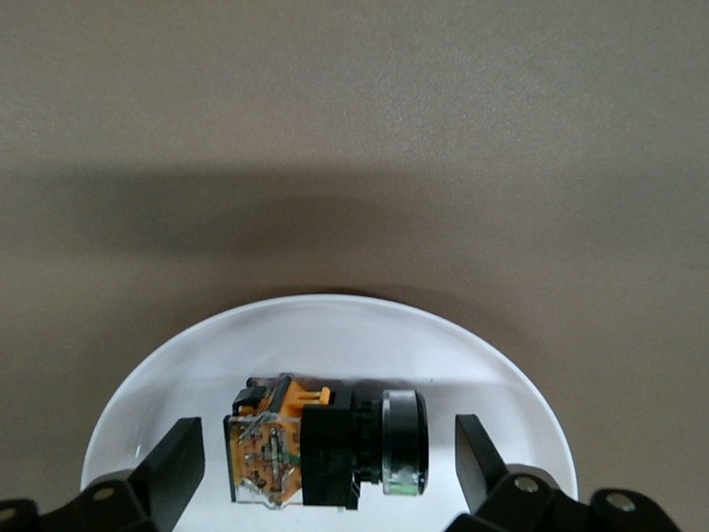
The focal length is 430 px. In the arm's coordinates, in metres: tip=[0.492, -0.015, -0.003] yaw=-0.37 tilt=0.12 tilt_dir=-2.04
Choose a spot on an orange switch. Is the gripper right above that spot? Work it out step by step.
Orange switch: at (321, 442)
Going straight down, the gripper lands at: (328, 423)
Gap right in the image ≈ 0.000 m
Gap up in the image ≈ 0.009 m, after correcting for the viewing angle (in raw pixels, the point is below the landing spot)
Image right, in the arm's axes = (cos(yaw), sin(yaw)) = (cos(-0.37), sin(-0.37)) = (0.932, -0.362)
Image up, in the arm's axes = (-sin(yaw), cos(yaw)) = (0.362, 0.932)
Move = gap right * image right + gap up * image up = 0.000 * (0.932, -0.362) + 0.009 * (0.362, 0.932) = (0.003, 0.008) m
Target = tip + move = (0.492, -0.015) + (0.003, 0.008) = (0.495, -0.007) m
Distance to move = sqrt(0.003^2 + 0.008^2) = 0.009 m
Lined up (within 0.02 m)? 0.009 < 0.02, so yes
